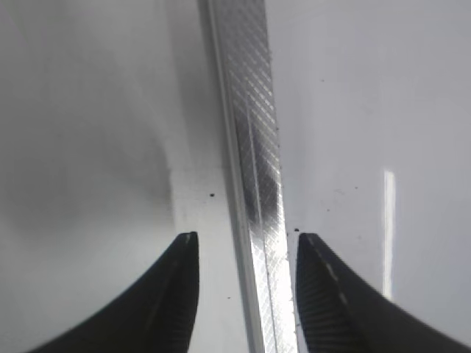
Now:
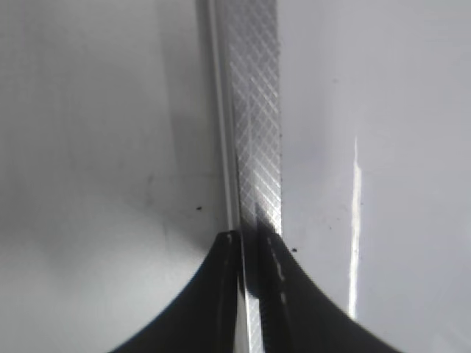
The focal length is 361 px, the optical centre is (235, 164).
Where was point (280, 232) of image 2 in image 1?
[282, 213]
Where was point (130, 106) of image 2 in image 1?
[152, 108]
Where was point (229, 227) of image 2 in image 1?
[238, 210]
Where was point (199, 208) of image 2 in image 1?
[212, 195]
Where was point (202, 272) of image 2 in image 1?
on the gripper
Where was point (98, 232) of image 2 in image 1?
[127, 214]
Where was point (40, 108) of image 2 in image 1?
[81, 112]
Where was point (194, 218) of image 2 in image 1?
[207, 202]
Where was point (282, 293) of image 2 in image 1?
on the gripper
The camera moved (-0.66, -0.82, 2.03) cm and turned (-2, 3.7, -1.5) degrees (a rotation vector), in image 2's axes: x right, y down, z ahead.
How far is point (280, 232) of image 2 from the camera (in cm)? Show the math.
Same point in image 1: (282, 213)
Lens distortion: small
With the camera's turn undone = (282, 213) rotated by (2, -3.7, 1.5) degrees = (257, 201)
Shift in y = 201 − 232 = -31 px
Pixels from centre = 201 − 164 = 37 px
Depth = (focal length × move down − pixels from centre × move ahead) / shift = (361 × (-0.82) − 37 × 2.03) / (-31) = (-296.02 − 75.11) / (-31) = -371.13 / (-31) = 12.0 cm
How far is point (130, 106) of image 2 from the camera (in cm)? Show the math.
Same point in image 1: (152, 108)
Lens distortion: small
With the camera's turn undone = (152, 108) rotated by (2, -3.7, 1.5) degrees = (128, 91)
Shift in y = 91 − 106 = -15 px
Pixels from centre = 91 − 164 = -73 px
Depth = (focal length × move down − pixels from centre × move ahead) / shift = (361 × (-0.82) − (-73) × 2.03) / (-15) = (-296.02 − (-148.19)) / (-15) = -147.83 / (-15) = 9.9 cm
